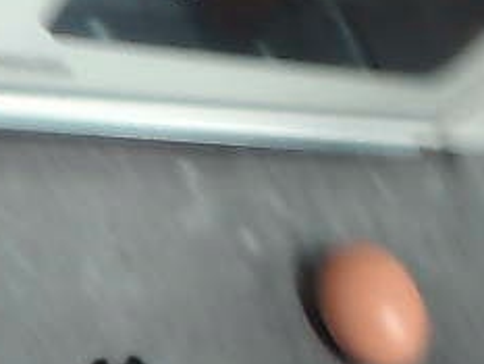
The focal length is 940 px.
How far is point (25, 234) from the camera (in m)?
0.39
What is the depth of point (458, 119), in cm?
51.4
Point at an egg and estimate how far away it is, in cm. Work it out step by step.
Pixel: (372, 308)
Edge pixels: (331, 333), (418, 289)
Apparent size = sqrt((418 - 331)^2 + (333 - 289)^2) = 97 px
Actual size ≈ 4.4 cm
Depth = focal length * actual size / apparent size = 940 * 4.4 / 97 = 42.6 cm
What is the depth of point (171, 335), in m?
0.40
